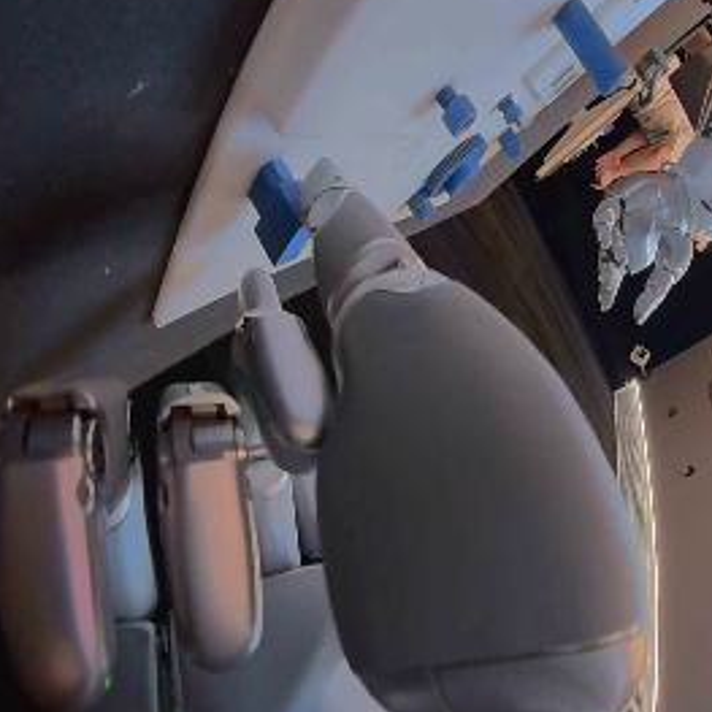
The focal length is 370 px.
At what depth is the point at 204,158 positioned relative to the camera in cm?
10.6

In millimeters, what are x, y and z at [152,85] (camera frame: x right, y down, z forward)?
(-48, -51, 69)

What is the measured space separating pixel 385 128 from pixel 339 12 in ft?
0.20

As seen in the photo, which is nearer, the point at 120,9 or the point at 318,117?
the point at 120,9

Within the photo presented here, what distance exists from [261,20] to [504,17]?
88 mm

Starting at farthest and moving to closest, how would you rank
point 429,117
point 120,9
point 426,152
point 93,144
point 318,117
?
1. point 426,152
2. point 429,117
3. point 318,117
4. point 93,144
5. point 120,9

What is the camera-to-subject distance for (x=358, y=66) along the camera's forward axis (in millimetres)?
86

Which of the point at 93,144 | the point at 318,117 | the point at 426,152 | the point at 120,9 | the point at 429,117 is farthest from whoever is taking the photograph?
the point at 426,152

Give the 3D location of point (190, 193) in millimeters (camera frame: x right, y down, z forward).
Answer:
(-58, -46, 116)

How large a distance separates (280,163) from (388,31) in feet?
0.19

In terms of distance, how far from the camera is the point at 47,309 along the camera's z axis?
0.10 meters

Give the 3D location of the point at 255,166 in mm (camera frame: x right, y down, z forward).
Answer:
(-36, -54, 120)

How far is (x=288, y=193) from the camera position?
0.12 meters

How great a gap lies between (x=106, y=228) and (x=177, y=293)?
6.2 centimetres

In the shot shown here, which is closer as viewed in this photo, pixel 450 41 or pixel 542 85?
pixel 450 41

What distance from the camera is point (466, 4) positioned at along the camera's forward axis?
8.5cm

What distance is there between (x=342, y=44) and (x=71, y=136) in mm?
66

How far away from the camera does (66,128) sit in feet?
0.20

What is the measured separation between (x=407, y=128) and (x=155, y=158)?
0.321 ft

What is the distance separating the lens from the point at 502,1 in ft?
0.30

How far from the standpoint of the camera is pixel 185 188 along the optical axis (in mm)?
111

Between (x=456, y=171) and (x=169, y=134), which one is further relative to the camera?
(x=456, y=171)

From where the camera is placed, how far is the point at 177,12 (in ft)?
0.19
